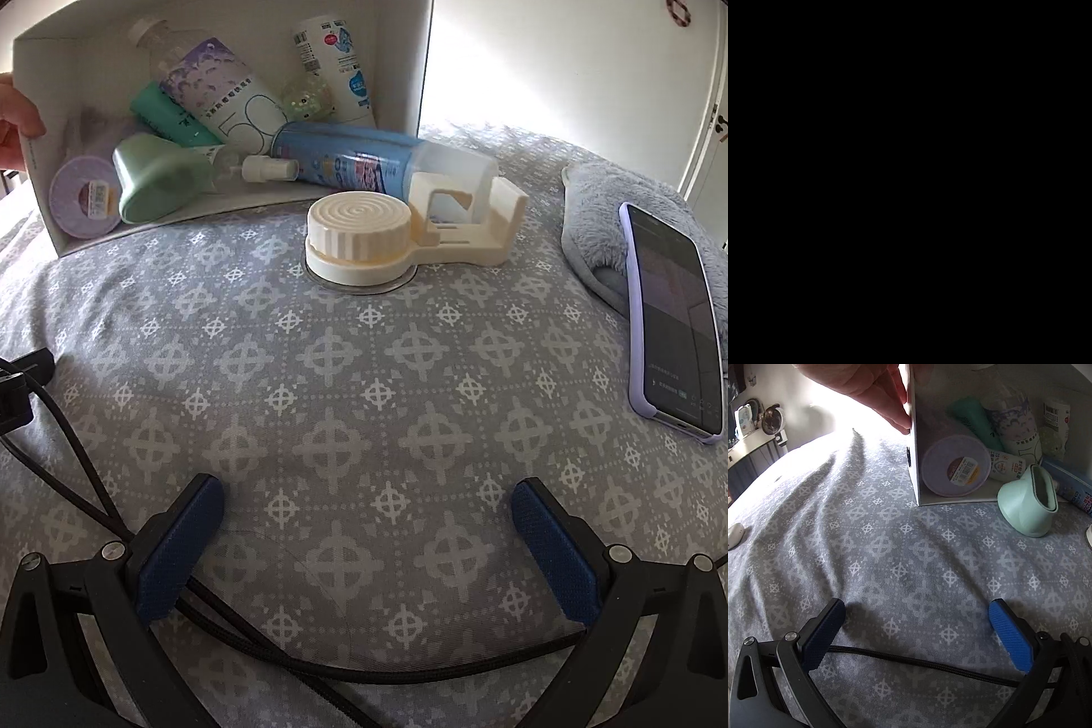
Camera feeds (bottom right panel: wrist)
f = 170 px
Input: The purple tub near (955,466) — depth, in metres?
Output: About 0.146 m
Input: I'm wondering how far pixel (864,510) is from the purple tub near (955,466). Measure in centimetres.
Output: About 9.7 cm
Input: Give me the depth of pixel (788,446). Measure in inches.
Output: About 38.8 in
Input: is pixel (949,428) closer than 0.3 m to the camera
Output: Yes
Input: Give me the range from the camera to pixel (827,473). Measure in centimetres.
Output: About 22.8 cm
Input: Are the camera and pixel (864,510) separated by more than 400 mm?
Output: No
